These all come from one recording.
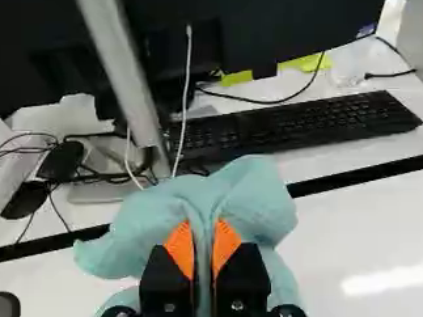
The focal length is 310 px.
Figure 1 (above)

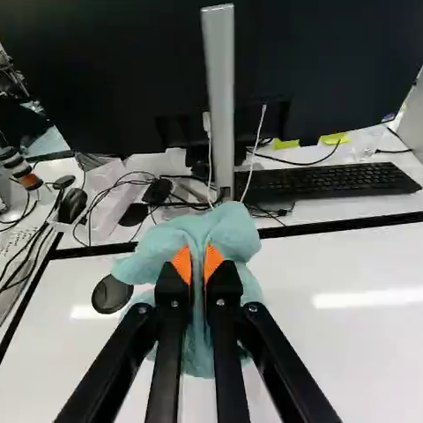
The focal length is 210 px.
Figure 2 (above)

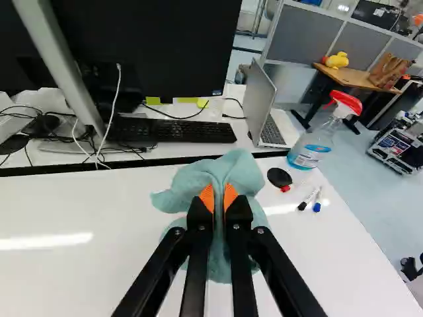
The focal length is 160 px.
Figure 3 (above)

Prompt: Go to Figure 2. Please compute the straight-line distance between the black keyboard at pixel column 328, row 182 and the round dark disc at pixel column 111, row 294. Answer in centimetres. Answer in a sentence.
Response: The segment joining the black keyboard at pixel column 328, row 182 and the round dark disc at pixel column 111, row 294 has a length of 56.2 cm.

